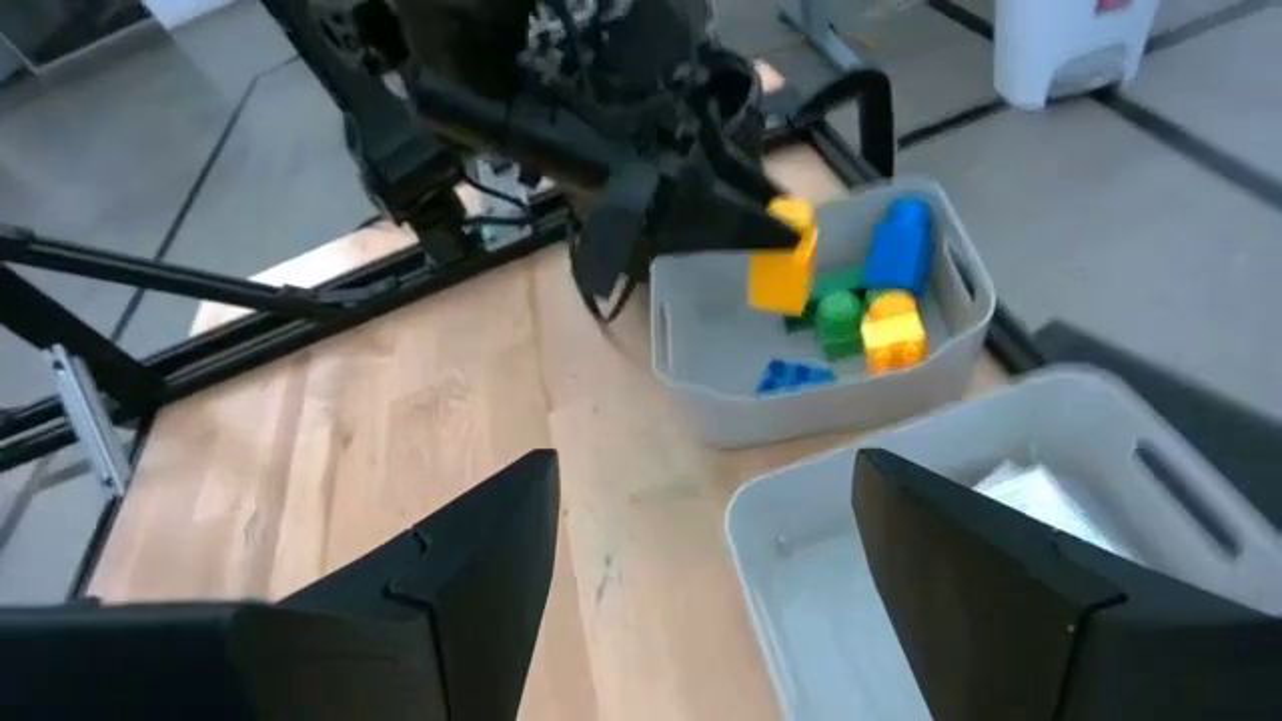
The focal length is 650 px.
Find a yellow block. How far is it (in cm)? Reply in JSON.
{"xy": [782, 269], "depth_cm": 34.9}
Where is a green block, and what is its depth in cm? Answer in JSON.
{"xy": [838, 313], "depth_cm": 42.6}
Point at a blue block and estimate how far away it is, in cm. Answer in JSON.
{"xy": [902, 251], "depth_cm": 41.2}
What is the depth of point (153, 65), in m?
4.882
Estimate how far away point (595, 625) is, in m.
0.382
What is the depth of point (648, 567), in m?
0.396
